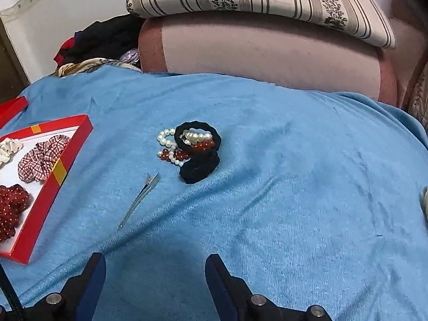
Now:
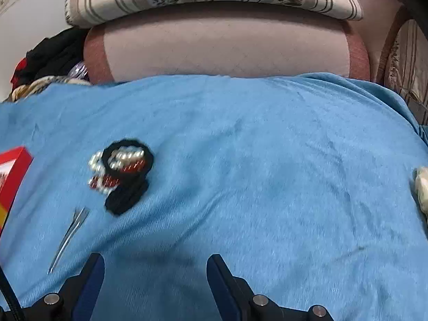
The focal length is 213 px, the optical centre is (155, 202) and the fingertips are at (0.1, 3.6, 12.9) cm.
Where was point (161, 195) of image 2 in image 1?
[229, 171]
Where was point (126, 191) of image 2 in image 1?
[199, 164]
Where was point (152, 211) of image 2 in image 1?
[221, 183]
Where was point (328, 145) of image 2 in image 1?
[357, 155]
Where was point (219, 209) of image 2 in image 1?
[276, 188]
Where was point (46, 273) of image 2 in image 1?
[116, 228]
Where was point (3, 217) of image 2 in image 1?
[62, 176]
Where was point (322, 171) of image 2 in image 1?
[351, 174]
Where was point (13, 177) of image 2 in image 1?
[75, 141]
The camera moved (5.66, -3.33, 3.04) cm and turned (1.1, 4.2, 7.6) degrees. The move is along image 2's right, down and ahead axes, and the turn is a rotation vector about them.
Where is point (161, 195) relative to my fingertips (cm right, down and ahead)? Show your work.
Same point in image 1: (229, 171)
Lens distortion: too large to triangulate
Depth ≈ 19.7 cm
Right of the camera = (x − centre x) × depth ÷ focal length = (161 − 155) × 19.7 ÷ 213 = 0.6 cm
Down from the camera = (y − centre y) × depth ÷ focal length = (195 − 202) × 19.7 ÷ 213 = -0.6 cm
From the fingertips = (right, down, depth) − fingertips = (0.6, -0.6, 19.7) − (0.1, 3.6, 12.9) = (0.5, -4.2, 6.8) cm
Is that point where the fingertips would close? no
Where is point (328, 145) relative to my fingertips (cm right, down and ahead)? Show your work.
Same point in image 1: (357, 155)
Lens distortion: too large to triangulate
Depth ≈ 19.4 cm
Right of the camera ≈ 21.8 cm
Down from the camera ≈ -7.1 cm
From the fingertips = (right, down, depth) − fingertips = (21.8, -7.1, 19.4) − (0.1, 3.6, 12.9) = (21.7, -10.7, 6.5) cm
Is that point where the fingertips would close? no
